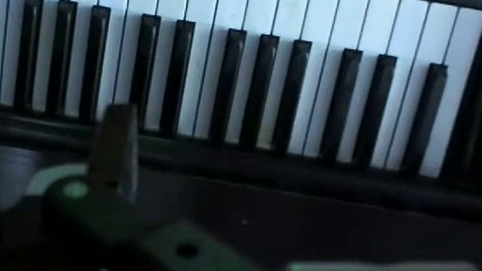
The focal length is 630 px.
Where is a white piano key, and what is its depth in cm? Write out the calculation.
Position in the image: (472, 17)
Edge pixels: (424, 175), (473, 9)
Apparent size = sqrt((473 - 424)^2 + (175 - 9)^2) = 173 px
Physical size ≈ 14.2 cm
Distance from the camera = focal length * physical size / apparent size = 630 * 14.2 / 173 = 51.7 cm
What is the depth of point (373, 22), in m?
0.50
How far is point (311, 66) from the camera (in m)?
0.51
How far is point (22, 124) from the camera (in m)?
0.51
